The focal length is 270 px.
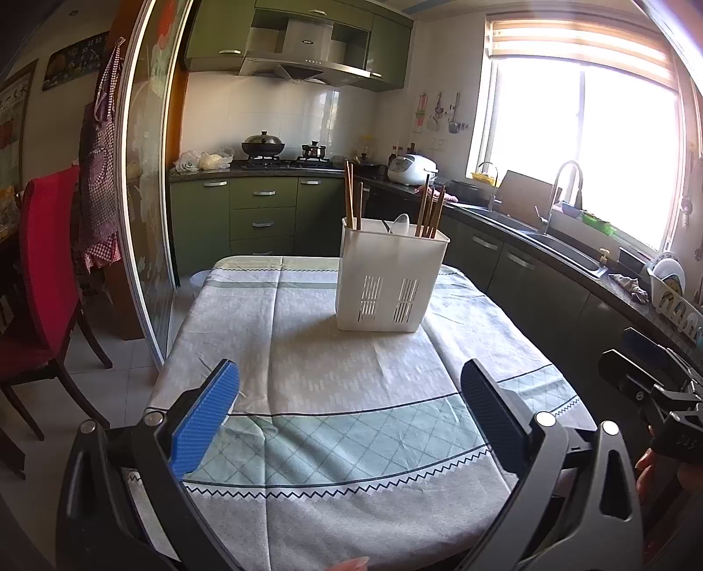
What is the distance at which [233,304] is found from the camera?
424mm

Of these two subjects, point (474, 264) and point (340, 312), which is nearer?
point (340, 312)

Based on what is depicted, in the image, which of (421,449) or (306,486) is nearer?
(306,486)

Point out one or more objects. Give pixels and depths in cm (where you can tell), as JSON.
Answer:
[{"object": "white spoon", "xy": [401, 223], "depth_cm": 38.7}, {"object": "red chair", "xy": [46, 264]}, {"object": "white slotted utensil holder", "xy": [391, 281], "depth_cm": 36.7}, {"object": "sliding glass door", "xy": [150, 176]}, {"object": "clothed table", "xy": [343, 378], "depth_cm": 32.2}]

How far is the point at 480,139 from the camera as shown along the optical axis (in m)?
1.518

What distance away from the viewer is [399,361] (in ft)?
1.180

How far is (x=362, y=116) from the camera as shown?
217.8 centimetres

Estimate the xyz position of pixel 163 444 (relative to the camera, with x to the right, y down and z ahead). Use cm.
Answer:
(-5.7, 4.8, 5.7)

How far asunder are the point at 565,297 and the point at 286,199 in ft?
5.548

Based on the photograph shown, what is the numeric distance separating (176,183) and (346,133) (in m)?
1.561

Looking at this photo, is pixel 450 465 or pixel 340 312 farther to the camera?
pixel 340 312

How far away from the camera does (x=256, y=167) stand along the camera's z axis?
64.31 inches

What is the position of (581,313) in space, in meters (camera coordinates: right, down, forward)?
(0.775, 0.085, 0.653)

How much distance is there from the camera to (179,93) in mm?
1289

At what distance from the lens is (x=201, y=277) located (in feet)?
4.863

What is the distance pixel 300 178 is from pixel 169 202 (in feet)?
2.981

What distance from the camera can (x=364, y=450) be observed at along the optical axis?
0.236m

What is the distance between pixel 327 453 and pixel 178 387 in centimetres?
18.9
